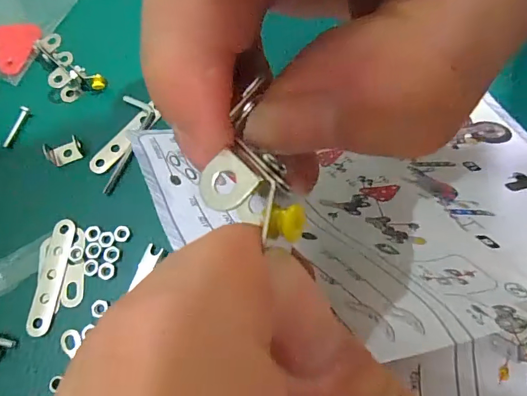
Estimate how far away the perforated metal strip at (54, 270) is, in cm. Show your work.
Endpoints: (63, 219), (33, 337)
True size ≈ 5.2 cm
Size in pixels = √((63 - 33)² + (337 - 219)²) = 122 px
Focal length ≈ 410 px
Depth = focal length × true size / size in pixels = 410 × 5.2 / 122 = 17.5 cm
